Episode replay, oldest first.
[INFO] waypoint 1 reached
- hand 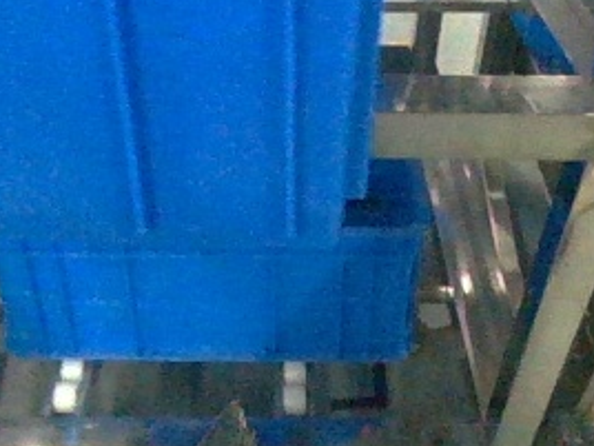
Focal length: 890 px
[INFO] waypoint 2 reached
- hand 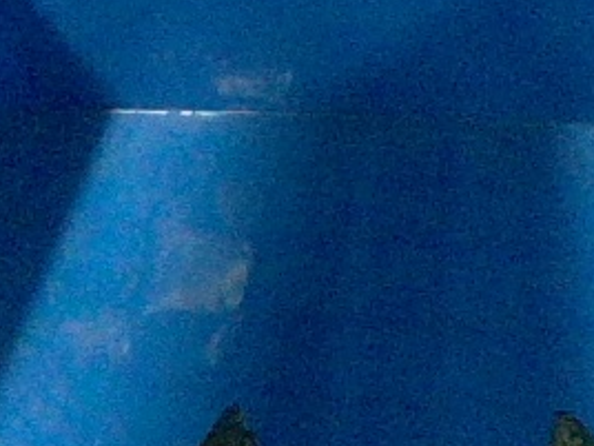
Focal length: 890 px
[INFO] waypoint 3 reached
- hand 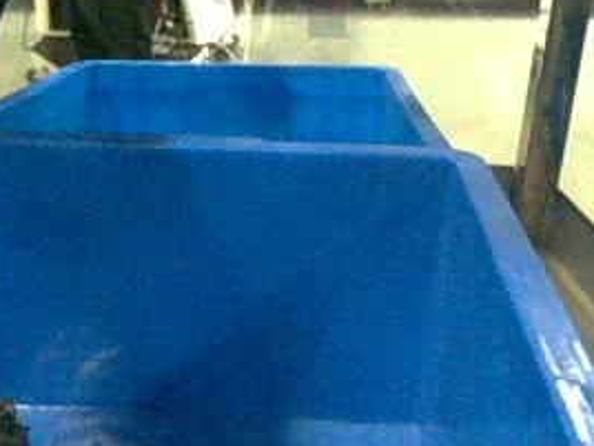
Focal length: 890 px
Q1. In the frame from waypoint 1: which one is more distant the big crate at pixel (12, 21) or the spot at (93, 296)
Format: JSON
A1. {"estimate": "spot at (93, 296)"}

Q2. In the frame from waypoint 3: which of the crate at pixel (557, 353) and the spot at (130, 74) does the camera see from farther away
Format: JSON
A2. {"estimate": "spot at (130, 74)"}

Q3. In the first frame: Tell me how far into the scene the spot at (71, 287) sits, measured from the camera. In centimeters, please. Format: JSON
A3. {"estimate_cm": 86.3}

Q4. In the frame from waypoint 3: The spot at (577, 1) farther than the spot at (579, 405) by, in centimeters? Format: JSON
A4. {"estimate_cm": 61.8}

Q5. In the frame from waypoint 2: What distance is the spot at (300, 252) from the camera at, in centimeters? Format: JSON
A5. {"estimate_cm": 32.5}

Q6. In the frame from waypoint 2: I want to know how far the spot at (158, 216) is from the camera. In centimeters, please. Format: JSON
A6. {"estimate_cm": 34.3}

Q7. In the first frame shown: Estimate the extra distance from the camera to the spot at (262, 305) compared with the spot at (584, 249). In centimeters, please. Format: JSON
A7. {"estimate_cm": 20.7}

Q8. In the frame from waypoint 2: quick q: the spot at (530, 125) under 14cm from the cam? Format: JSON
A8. {"estimate": false}

